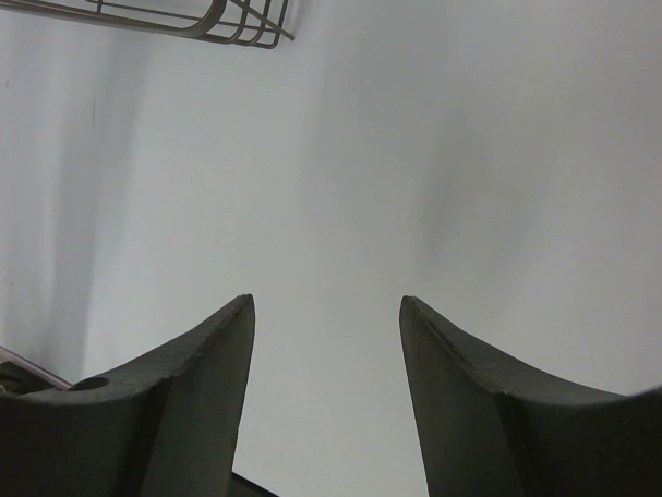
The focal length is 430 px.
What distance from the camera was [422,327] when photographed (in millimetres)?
114

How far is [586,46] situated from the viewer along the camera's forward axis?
26.6 cm

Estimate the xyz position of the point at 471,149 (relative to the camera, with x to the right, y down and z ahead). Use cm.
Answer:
(9.8, -6.9, 29.9)

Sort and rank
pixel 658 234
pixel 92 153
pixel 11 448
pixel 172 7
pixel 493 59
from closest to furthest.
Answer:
pixel 11 448 < pixel 658 234 < pixel 493 59 < pixel 172 7 < pixel 92 153

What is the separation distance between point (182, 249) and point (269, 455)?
0.212 meters

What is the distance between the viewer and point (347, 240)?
34.2 centimetres

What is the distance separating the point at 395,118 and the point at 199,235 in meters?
0.208

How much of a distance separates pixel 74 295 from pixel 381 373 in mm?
360

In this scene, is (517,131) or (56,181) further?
(56,181)

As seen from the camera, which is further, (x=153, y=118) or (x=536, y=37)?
(x=153, y=118)

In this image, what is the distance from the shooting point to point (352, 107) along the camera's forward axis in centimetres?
32.8

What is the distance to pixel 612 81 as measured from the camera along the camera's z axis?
0.263m

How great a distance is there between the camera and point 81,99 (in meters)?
0.438

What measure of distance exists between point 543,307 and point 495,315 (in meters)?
0.032

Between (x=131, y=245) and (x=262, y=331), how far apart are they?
17.0cm

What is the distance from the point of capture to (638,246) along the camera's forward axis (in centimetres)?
26.7

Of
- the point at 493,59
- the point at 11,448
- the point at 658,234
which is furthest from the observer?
the point at 493,59

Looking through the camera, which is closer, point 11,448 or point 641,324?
point 11,448

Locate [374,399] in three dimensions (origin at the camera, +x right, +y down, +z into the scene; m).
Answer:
(0.036, 0.124, 0.349)

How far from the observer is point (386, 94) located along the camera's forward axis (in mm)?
317

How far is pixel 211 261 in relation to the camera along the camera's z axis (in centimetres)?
39.7

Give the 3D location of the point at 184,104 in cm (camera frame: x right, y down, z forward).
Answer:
(-13.3, -13.2, 38.8)

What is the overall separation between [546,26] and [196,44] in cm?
28.0
